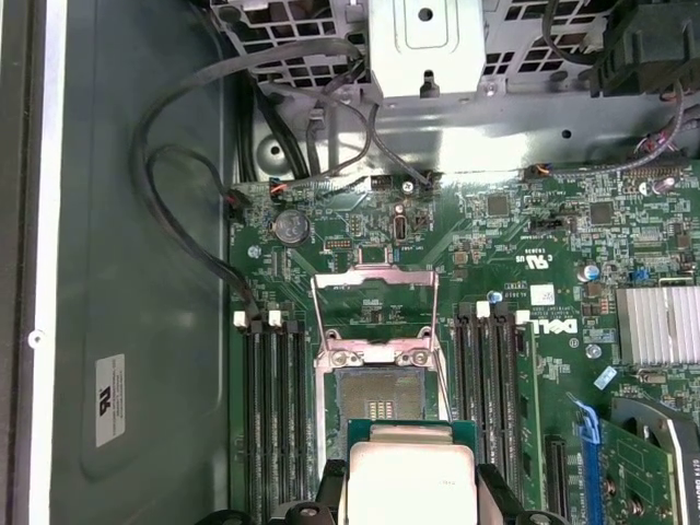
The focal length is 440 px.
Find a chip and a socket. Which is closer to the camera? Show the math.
Chip: at (410, 481), depth ≈ 14.6 cm
Socket: at (377, 397), depth ≈ 24.9 cm
Comparison: 14.6 < 24.9
Closer: chip
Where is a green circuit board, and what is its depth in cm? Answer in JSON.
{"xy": [514, 230], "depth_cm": 25.2}
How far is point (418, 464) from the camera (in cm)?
14.7
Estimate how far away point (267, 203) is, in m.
0.268
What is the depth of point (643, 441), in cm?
18.9
